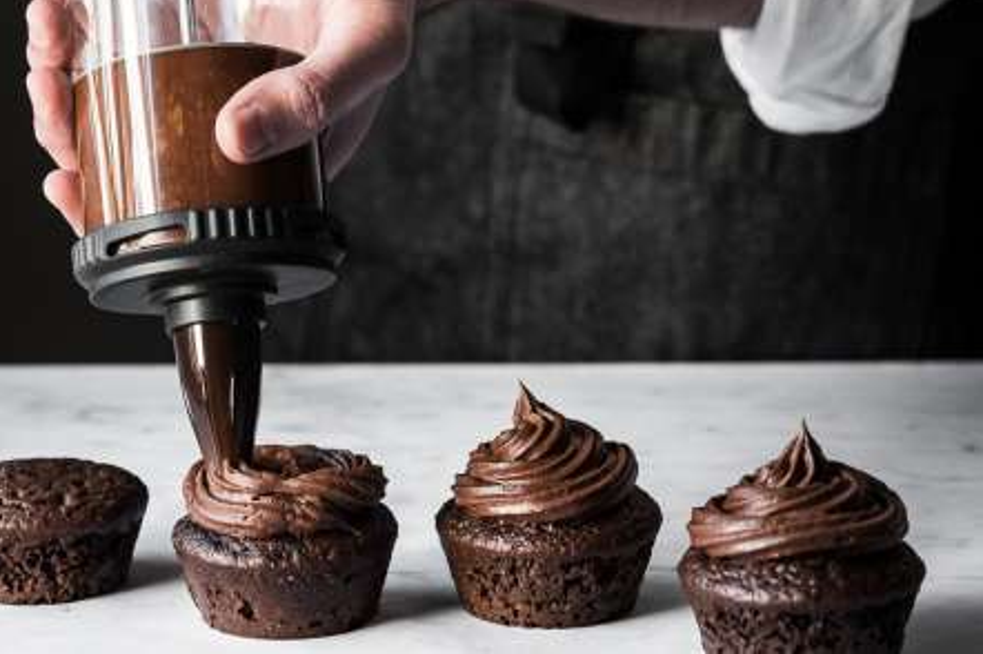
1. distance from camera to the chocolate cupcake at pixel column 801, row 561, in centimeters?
85.7 cm
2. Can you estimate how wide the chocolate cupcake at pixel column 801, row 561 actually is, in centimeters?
6.3 cm
